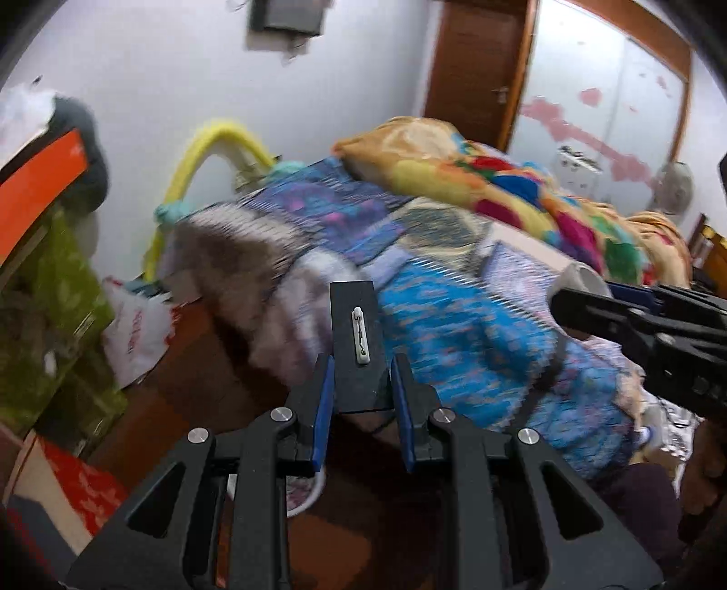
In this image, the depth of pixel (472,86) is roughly 205.0 centimeters.
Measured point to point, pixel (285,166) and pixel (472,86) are 246.2 centimeters apart.
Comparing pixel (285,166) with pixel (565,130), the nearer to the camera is pixel (285,166).
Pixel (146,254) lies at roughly 82.1 centimeters from the camera.
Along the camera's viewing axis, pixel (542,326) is 34.4 centimeters out.
